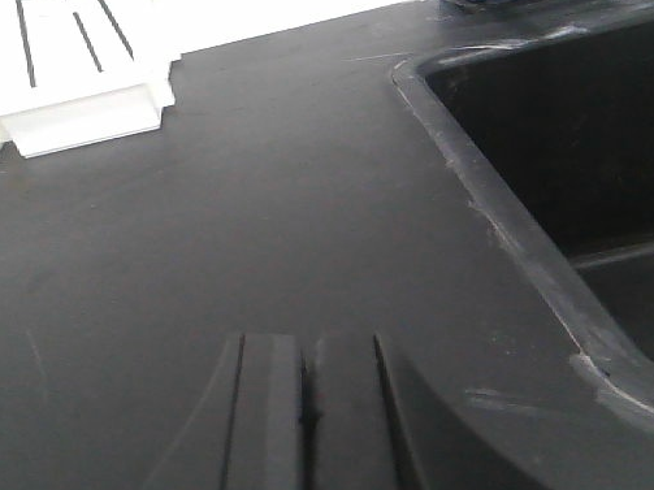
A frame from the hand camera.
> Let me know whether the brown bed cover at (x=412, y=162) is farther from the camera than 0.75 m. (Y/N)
There isn't a brown bed cover in this view.
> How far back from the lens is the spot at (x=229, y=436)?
About 0.087 m.
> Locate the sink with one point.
(x=484, y=199)
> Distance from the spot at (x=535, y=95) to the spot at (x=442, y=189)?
About 0.254 m.
